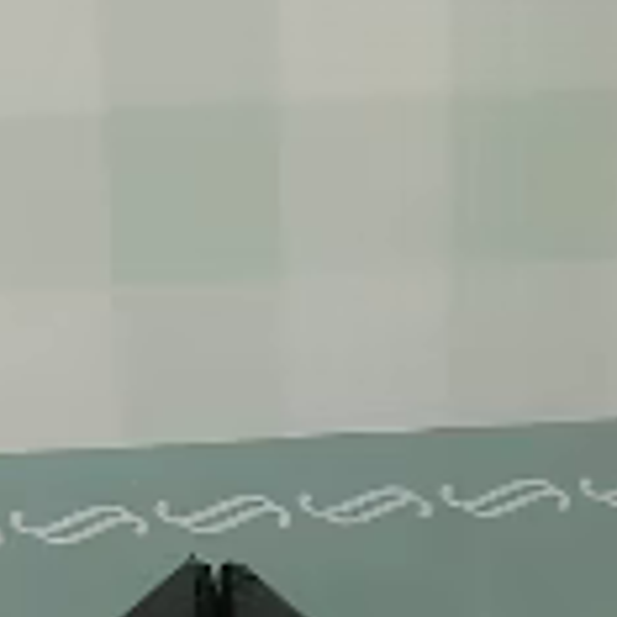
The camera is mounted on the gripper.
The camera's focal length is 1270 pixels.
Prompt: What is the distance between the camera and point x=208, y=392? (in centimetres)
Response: 30.0 cm, roughly.

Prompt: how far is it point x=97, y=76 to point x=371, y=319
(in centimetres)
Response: approx 8.4 cm

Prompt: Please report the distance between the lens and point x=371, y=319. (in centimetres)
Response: Estimated at 30.1 cm.

